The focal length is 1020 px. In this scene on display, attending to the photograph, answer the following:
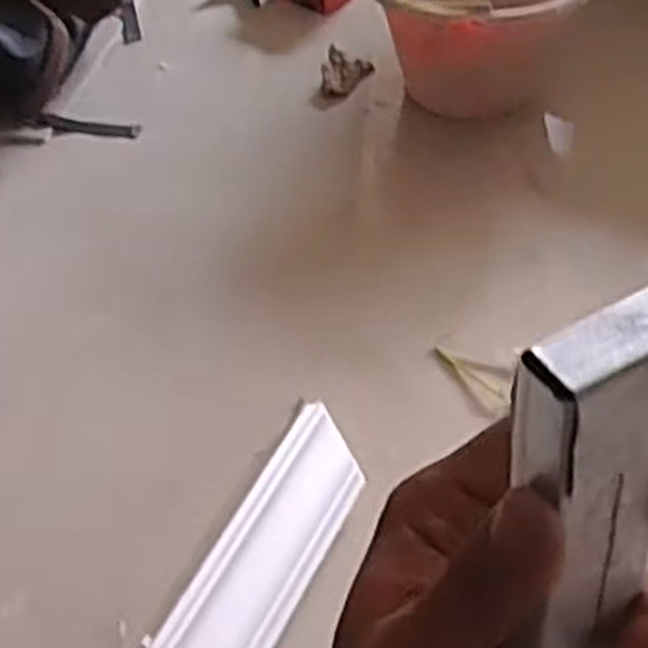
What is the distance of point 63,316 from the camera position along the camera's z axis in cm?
125.9

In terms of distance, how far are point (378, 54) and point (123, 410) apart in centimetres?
73.0

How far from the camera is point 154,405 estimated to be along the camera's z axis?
3.815ft

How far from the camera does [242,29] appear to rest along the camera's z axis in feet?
5.656

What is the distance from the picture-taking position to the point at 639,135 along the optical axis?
5.918 ft

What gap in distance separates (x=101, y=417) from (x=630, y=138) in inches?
43.86

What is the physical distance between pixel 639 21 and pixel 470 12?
55.4cm

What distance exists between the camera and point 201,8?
1.784 metres

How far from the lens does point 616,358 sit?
0.673 feet

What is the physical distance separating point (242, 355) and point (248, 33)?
0.747 metres

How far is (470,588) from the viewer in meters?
0.240

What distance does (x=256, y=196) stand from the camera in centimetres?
137.9

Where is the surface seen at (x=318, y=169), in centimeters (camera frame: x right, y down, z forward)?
(-0.8, -21.6, 141.0)

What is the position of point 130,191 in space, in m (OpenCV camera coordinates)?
(-0.272, -0.186, 1.412)

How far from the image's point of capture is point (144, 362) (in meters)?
1.201

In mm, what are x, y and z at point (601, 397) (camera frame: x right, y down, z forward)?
(54, 14, 204)

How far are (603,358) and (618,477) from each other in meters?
0.038
